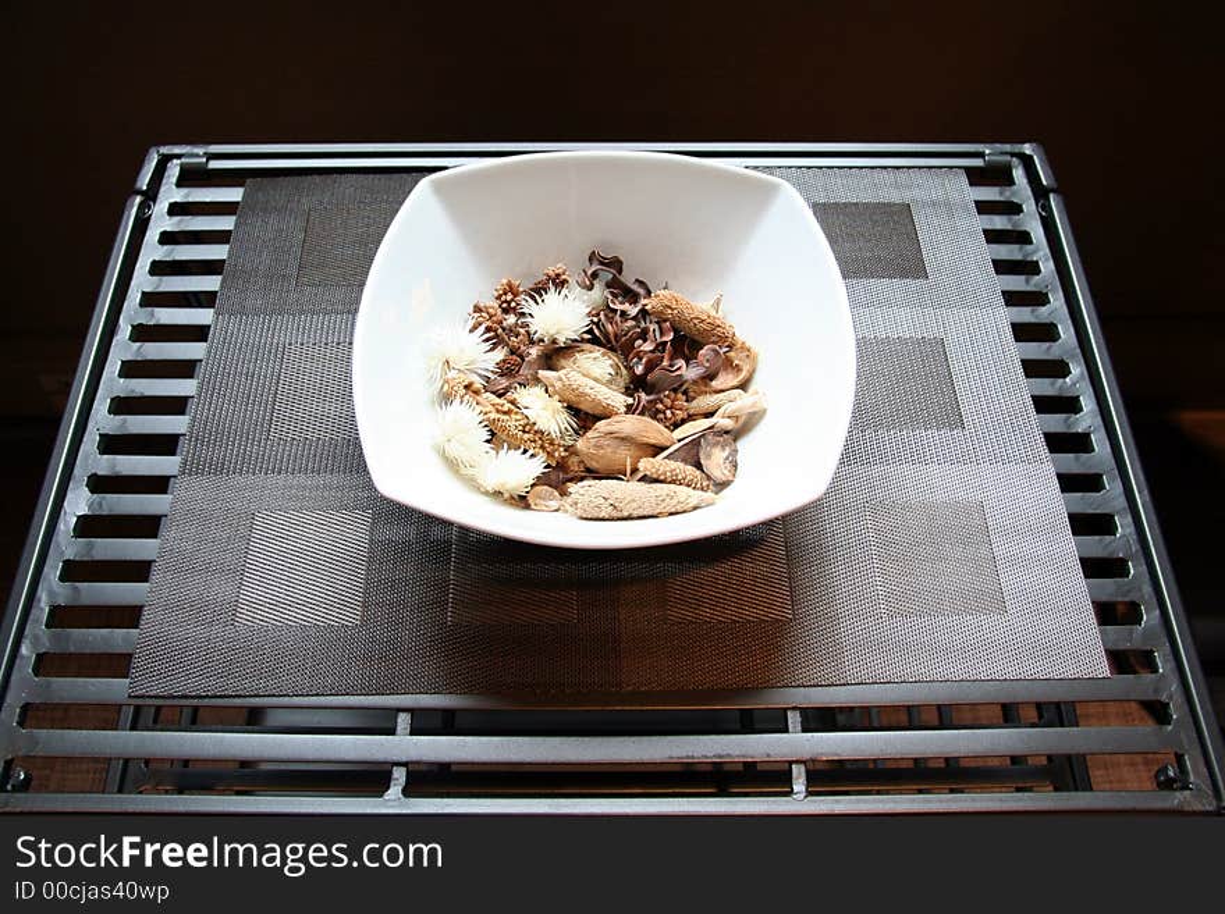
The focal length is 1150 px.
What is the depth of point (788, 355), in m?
0.574
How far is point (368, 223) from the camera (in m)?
0.692
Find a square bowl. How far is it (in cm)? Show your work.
Pixel: (657, 248)
Opposite edges: (361, 310), (849, 327)
Size in pixels = √((849 - 361)² + (327 - 310)²) = 488 px
Actual size ≈ 24.7 cm
Depth = focal length · actual size / size in pixels = 1150 · 24.7 / 488 = 58.2 cm
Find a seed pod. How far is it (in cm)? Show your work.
Pixel: (631, 500)
Opposite edges: (561, 501), (714, 500)
Size in pixels = √((714 - 561)² + (501 - 500)²) = 153 px
Actual size ≈ 7.1 cm
Depth = focal length · actual size / size in pixels = 1150 · 7.1 / 153 = 53.4 cm
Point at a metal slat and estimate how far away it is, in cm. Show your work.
Pixel: (596, 743)
Opposite edges: (11, 743), (1172, 743)
Size in pixels = 1172 - 11 = 1161 px
Actual size ≈ 54.4 cm
Depth = focal length · actual size / size in pixels = 1150 · 54.4 / 1161 = 53.9 cm
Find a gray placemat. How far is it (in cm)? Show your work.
Pixel: (618, 621)
Opposite edges: (173, 509), (1057, 488)
Size in pixels = √((1057 - 173)² + (509 - 488)²) = 884 px
Actual size ≈ 44.5 cm
Depth = focal length · actual size / size in pixels = 1150 · 44.5 / 884 = 57.9 cm
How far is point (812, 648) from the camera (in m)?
0.556
